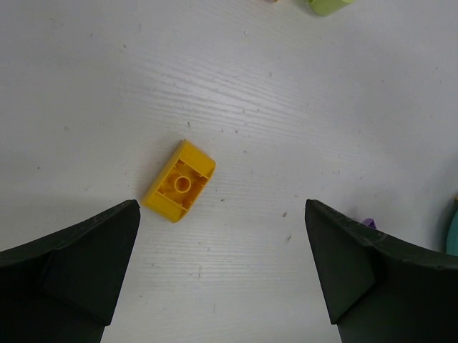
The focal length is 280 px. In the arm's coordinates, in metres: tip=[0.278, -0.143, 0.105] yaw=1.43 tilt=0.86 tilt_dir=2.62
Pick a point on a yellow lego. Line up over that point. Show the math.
Yellow lego: at (187, 173)
Where the gripper would land: (185, 187)
Gap right in the picture ≈ 0.002 m
Gap up in the picture ≈ 0.011 m
Picture right, in the arm's axes = (cos(yaw), sin(yaw)) = (cos(1.43), sin(1.43)) = (0.140, 0.990)
Picture up, in the arm's axes = (-sin(yaw), cos(yaw)) = (-0.990, 0.140)
Move = gap right * picture right + gap up * picture up = 0.002 * (0.140, 0.990) + 0.011 * (-0.990, 0.140) = (-0.011, 0.004) m
New position = tip + move = (0.278, -0.143) + (-0.011, 0.004) = (0.267, -0.139) m
Distance to move = sqrt((-0.011)^2 + 0.004^2) = 0.012 m
Lined up already (within 0.02 m)? 0.012 < 0.02, so yes
